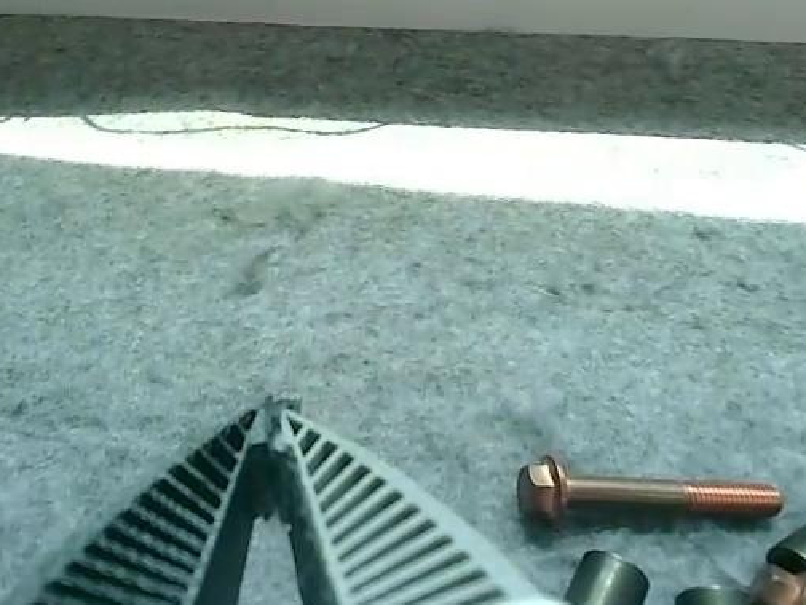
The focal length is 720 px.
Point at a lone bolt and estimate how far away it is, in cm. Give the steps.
Position in the image: (651, 492)
Endpoints: (517, 484), (767, 517)
Span in the image = sqrt((767 - 517)^2 + (517 - 484)^2) = 252 px
Real span ≈ 7.4 cm
Depth = focal length * real span / span in the image = 720 * 7.4 / 252 = 21.1 cm
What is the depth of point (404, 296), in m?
0.279
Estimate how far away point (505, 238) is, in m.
0.301
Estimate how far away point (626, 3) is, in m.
0.409
